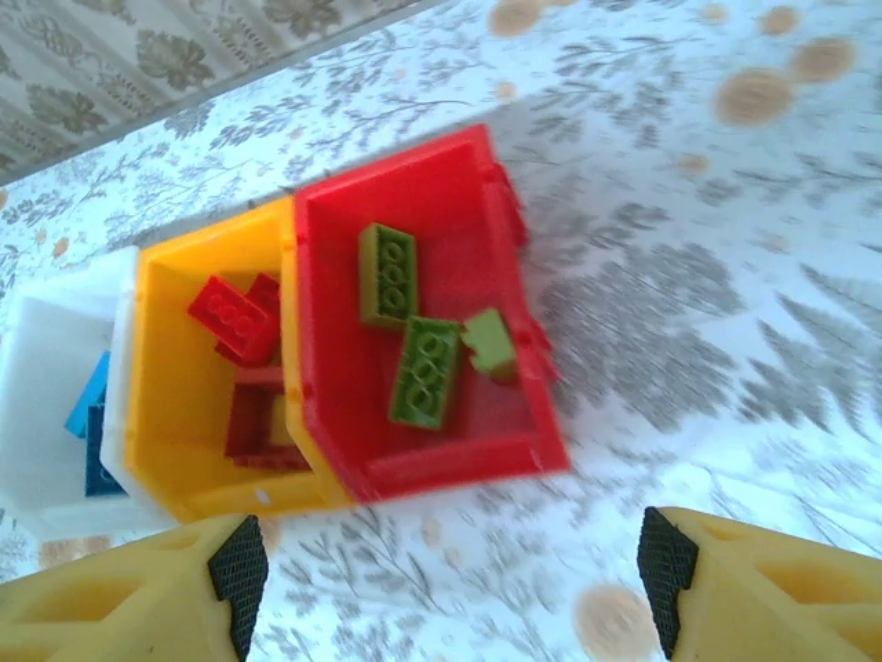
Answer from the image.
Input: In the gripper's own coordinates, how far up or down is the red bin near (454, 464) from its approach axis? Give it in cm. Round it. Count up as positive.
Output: -11
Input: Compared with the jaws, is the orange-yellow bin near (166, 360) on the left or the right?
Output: left
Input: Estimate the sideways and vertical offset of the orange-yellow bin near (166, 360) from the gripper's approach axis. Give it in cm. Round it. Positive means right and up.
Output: -18, -9
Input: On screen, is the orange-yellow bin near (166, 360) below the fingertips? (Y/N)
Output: N.
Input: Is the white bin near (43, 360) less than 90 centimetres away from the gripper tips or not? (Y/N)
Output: Y.
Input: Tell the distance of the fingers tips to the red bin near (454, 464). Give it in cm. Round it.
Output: 18
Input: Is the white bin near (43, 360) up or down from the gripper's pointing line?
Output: down
